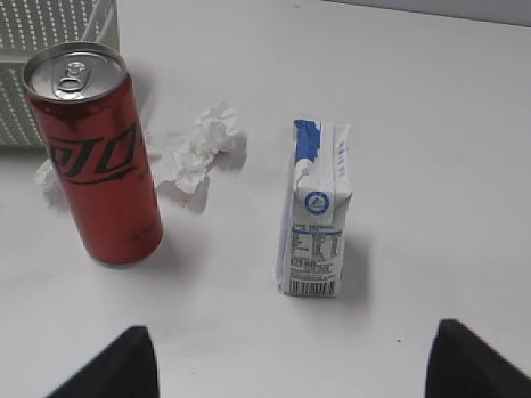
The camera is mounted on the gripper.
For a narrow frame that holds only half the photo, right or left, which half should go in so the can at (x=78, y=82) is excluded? Right
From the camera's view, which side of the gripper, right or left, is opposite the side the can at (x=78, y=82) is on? Right
